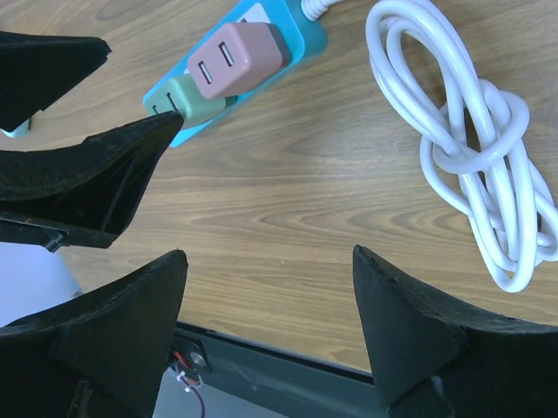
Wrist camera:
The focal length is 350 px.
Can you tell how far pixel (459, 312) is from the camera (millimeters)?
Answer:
Maybe 78 mm.
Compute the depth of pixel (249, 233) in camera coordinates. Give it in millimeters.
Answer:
Roughly 350 mm.
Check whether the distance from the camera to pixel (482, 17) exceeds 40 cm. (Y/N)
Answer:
N.
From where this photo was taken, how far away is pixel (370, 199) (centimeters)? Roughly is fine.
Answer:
Looks like 26 cm.
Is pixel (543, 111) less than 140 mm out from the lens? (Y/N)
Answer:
N.
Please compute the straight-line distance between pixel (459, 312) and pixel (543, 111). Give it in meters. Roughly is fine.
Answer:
Close to 0.17 m.
